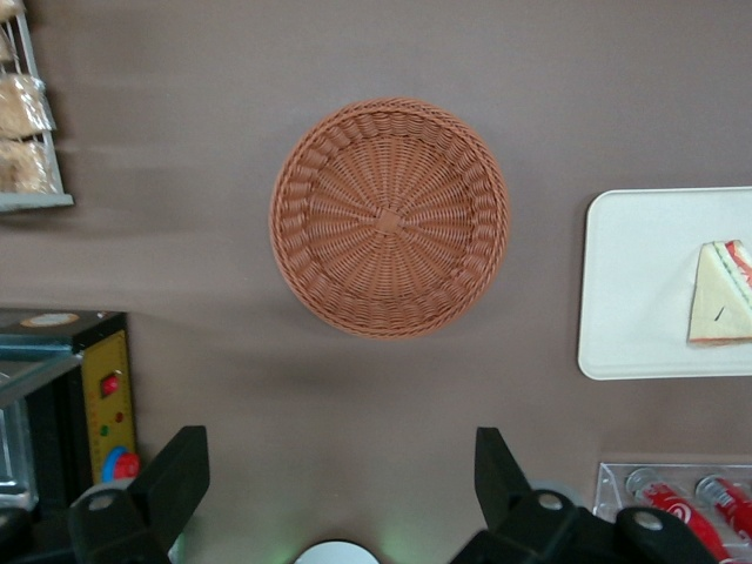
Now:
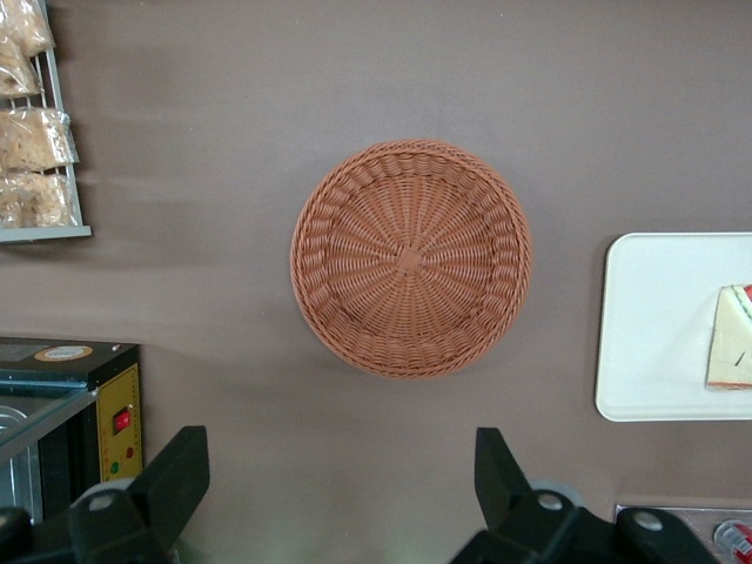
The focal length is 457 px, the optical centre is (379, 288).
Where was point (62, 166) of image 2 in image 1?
[40, 133]
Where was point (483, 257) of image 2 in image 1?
[462, 218]
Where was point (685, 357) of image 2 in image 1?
[667, 315]
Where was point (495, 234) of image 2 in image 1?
[473, 193]
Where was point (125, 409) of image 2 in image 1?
[112, 374]
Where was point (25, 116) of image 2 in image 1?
[0, 83]
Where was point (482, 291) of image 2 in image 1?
[462, 252]
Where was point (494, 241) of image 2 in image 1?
[472, 201]
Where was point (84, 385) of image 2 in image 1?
[68, 348]
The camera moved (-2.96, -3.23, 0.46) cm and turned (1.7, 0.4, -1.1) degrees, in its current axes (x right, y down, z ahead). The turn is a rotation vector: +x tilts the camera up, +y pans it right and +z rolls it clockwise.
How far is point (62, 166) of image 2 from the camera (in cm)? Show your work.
Match in image 1: (40, 133)
Lens distortion: small
Without the rotation = (40, 133) rotated by (-1.7, -0.4, 1.1) degrees = (41, 141)
Parallax in y = 141 - 166 = -25 px
Pixels from centre = 141 - 288 = -147 px
Depth = (focal length * move down - pixels from centre * move ahead) / parallax = (457 * (-3.23) - (-147) * 0.46) / (-25) = (-1476.11 - (-67.62)) / (-25) = -1408.49 / (-25) = 56.3 cm
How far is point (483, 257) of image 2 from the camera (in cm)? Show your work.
Match in image 1: (462, 218)
Lens distortion: small
Without the rotation = (462, 218) rotated by (-1.7, -0.4, 1.1) degrees = (460, 233)
Parallax in y = 233 - 257 = -24 px
Pixels from centre = 233 - 288 = -55 px
Depth = (focal length * move down - pixels from centre * move ahead) / parallax = (457 * (-3.23) - (-55) * 0.46) / (-24) = (-1476.11 - (-25.3)) / (-24) = -1450.81 / (-24) = 60.5 cm
